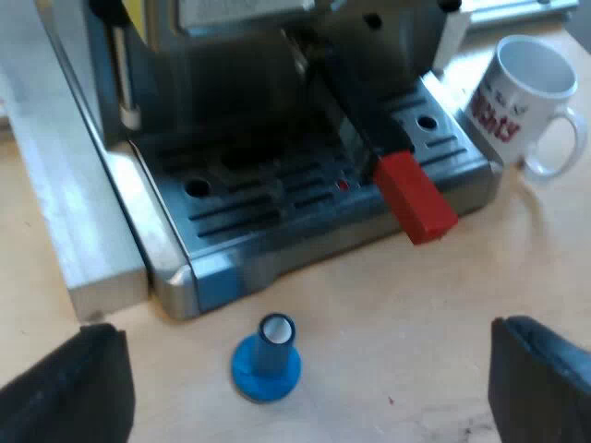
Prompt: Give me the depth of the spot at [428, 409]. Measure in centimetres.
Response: 41.6cm

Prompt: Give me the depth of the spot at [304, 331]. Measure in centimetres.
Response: 43.2cm

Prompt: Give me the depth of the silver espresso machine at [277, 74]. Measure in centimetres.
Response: 44.7cm

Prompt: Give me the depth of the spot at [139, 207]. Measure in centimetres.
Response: 40.5cm

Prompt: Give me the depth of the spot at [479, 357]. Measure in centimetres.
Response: 44.8cm

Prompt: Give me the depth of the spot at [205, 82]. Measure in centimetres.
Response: 41.8cm

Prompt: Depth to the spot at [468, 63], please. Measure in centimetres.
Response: 65.9cm

